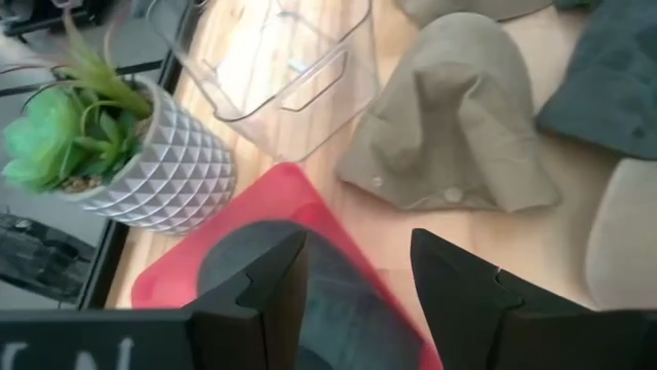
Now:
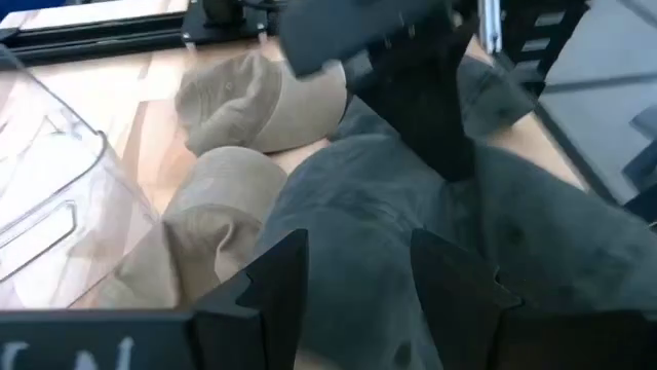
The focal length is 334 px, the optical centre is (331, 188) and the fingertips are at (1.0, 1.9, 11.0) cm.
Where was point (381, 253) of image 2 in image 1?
out of view
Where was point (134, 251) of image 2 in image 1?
[388, 95]
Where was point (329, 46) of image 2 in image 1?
out of view
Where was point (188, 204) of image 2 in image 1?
[429, 61]
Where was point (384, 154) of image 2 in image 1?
out of view
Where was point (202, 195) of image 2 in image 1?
[443, 55]
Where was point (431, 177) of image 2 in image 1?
out of view
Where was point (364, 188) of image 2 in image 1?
out of view
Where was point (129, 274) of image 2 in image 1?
[383, 113]
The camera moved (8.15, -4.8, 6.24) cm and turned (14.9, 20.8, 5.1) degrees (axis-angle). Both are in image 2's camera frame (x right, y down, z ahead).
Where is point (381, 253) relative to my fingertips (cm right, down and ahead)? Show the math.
Same point in image 1: out of view, so can't triangulate
Depth by eye ≈ 14.6 cm
Right of the camera = (x - centre x) × depth / focal length = (381 - 331) × 14.6 / 334 = 2.2 cm
Down from the camera = (y - centre y) × depth / focal length = (253 - 188) × 14.6 / 334 = 2.8 cm
Offset = (right, down, depth) - fingertips = (2.2, 2.8, 14.6) - (1.0, 1.9, 11.0) = (1.2, 0.9, 3.6) cm
Is that point where the fingertips would close? no
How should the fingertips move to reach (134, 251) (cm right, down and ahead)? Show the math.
Same point in image 1: (388, 95)
Lens distortion: small
Corrected for the turn = (388, 95) rotated by (-14.9, -20.8, -5.1) degrees = (261, 185)
Disparity in x = 261 - 134 = 127 px
Pixels from centre = 261 - 331 = -70 px
Depth = (focal length × move right - pixels from centre × move ahead) / disparity = (334 × 8.15 - (-70) × 6.24) / 127 = (2722.1 - (-436.8)) / 127 = 3158.9 / 127 = 24.9 cm
Right of the camera = (x - centre x) × depth / focal length = (134 - 331) × 24.9 / 334 = -14.7 cm
Down from the camera = (y - centre y) × depth / focal length = (251 - 188) × 24.9 / 334 = 4.7 cm
Offset = (right, down, depth) - fingertips = (-14.7, 4.7, 24.9) - (1.0, 1.9, 11.0) = (-15.7, 2.8, 13.9) cm
Is that point where the fingertips would close? no
